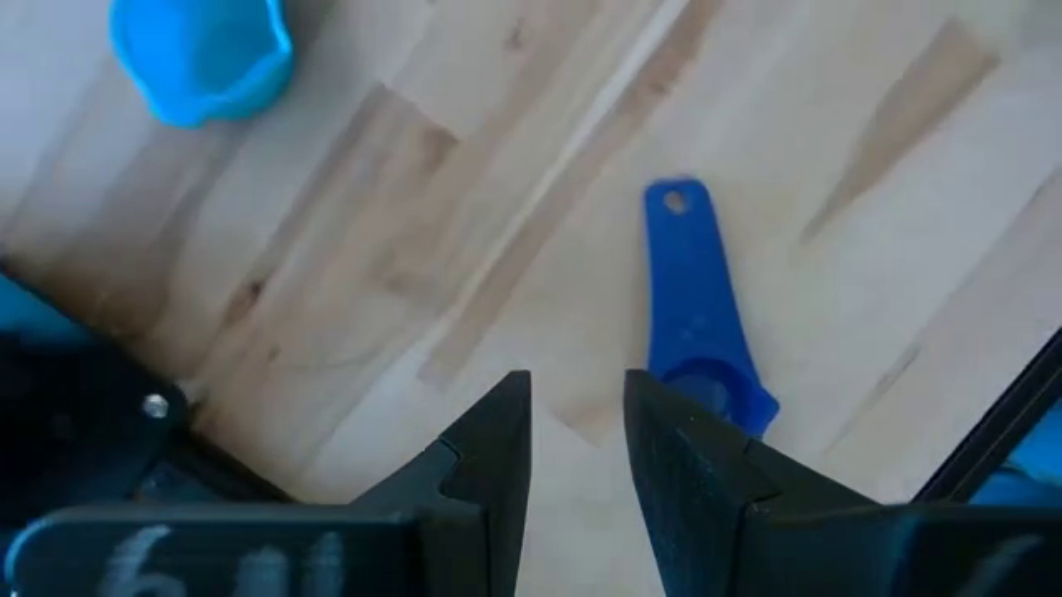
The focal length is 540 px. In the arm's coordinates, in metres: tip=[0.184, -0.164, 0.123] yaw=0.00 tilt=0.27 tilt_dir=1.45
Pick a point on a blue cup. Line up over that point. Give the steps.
Blue cup: at (204, 50)
Spot straight below the gripper: (548, 319)
Error right in the picture ~ -0.145 m
Error up in the picture ~ 0.116 m
Picture right, in the arm's axes = (cos(yaw), sin(yaw)) = (cos(0.00), sin(0.00)) = (1.000, 0.000)
Picture up, in the arm's axes = (-sin(yaw), cos(yaw)) = (0.000, 1.000)
Move = error right * picture right + error up * picture up = -0.145 * (1.000, 0.000) + 0.116 * (0.000, 1.000) = (-0.145, 0.116) m
New position = tip + move = (0.184, -0.164) + (-0.145, 0.116) = (0.039, -0.048) m
Distance to move = sqrt((-0.145)**2 + 0.116**2) = 0.186 m
Lined up before moving (within 0.02 m)? 0.186 >= 0.02, so no
